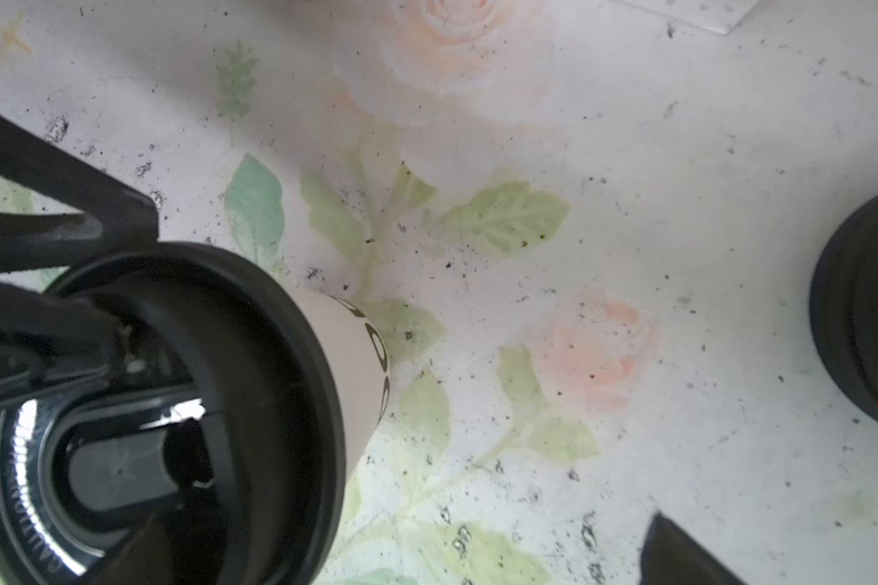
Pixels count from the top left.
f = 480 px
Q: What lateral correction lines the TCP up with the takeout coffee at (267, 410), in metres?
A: 0.03 m left
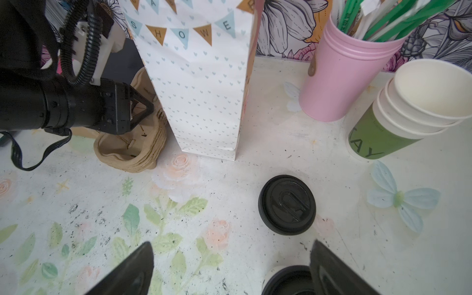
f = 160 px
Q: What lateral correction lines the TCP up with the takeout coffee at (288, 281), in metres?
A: 0.06 m right
